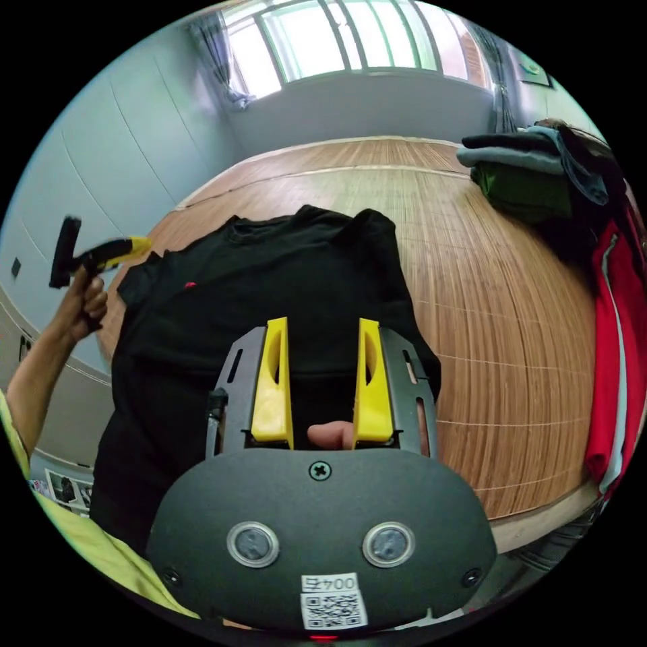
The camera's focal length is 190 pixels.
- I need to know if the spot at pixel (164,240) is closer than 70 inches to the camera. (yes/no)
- yes
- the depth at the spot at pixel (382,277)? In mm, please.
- 369 millimeters
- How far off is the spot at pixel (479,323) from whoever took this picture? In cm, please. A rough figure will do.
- 30 centimeters
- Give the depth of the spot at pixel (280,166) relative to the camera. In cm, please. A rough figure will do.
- 110 centimeters
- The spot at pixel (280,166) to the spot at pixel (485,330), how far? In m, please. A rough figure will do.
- 1.60 meters
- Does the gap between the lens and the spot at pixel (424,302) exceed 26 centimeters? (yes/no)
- yes
